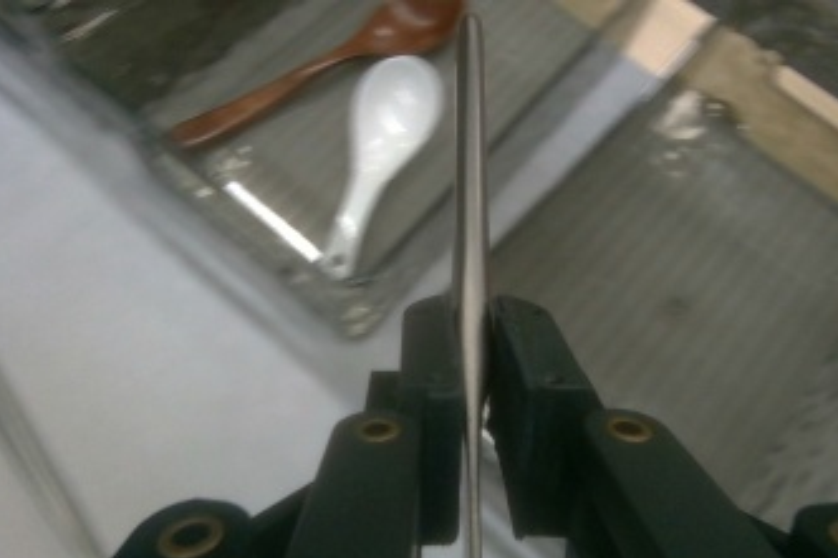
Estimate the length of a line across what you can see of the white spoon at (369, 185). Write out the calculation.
True span: about 12.2 cm
Opposite edges: (338, 279), (413, 56)
Span in pixels = sqrt((413 - 338)^2 + (279 - 56)^2) = 235 px
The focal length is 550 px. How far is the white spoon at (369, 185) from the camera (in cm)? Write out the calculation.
Depth = focal length * true span / span in pixels = 550 * 12.2 / 235 = 28.6 cm
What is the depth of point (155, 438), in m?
0.236
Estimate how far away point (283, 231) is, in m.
0.273
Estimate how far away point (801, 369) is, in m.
0.274
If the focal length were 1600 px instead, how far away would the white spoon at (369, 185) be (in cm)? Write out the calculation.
Depth = focal length * true span / span in pixels = 1600 * 12.2 / 235 = 83.1 cm
